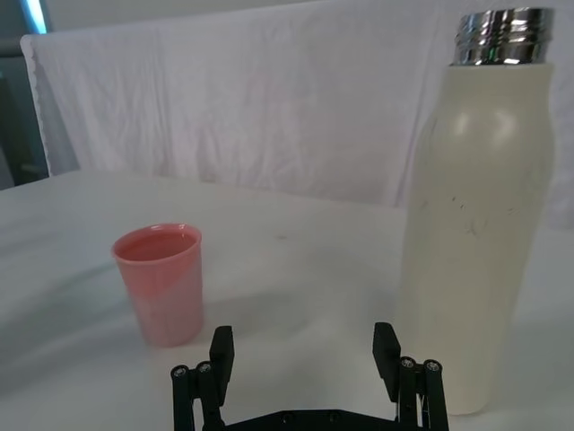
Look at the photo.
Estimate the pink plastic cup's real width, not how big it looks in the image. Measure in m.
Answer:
0.056 m
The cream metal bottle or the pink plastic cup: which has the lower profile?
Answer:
The pink plastic cup
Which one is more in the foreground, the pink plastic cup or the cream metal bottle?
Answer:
The cream metal bottle
